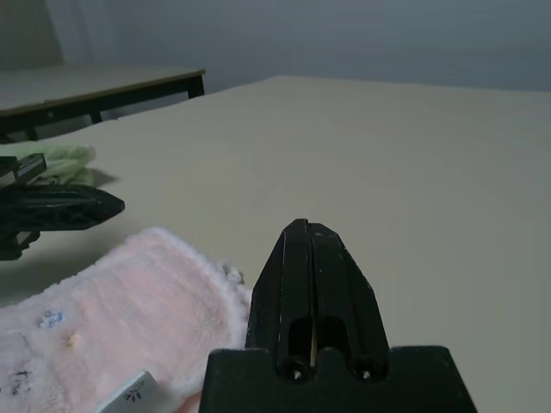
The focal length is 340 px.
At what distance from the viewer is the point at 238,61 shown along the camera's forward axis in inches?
53.90

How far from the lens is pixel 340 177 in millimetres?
411

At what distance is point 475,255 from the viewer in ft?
0.890

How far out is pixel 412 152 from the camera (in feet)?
1.554

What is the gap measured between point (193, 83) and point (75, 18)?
50.99 inches

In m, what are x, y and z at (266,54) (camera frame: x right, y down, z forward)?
(-0.015, -0.569, 1.269)

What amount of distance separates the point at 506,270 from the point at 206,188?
30.0 cm

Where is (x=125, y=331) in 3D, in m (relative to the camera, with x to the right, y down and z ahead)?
(-0.073, 0.063, 0.169)

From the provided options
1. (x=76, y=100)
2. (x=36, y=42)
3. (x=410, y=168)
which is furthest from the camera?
(x=36, y=42)

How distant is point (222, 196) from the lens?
14.87 inches

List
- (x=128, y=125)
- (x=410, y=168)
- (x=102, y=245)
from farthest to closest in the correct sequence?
(x=128, y=125) > (x=410, y=168) > (x=102, y=245)

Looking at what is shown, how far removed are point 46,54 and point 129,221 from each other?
7.590 ft

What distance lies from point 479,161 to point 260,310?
1.506ft

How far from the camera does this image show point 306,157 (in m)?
0.475

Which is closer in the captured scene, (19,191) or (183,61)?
(19,191)

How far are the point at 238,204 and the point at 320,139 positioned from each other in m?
0.235

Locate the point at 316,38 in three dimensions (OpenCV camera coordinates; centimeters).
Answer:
(15.3, -55.9, 112.2)

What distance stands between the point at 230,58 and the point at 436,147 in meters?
1.119

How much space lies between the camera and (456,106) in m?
0.695

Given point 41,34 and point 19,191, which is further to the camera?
point 41,34

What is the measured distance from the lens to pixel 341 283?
0.283 feet

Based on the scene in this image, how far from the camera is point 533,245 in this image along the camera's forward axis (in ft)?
0.917

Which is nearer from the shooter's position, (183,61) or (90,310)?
(90,310)
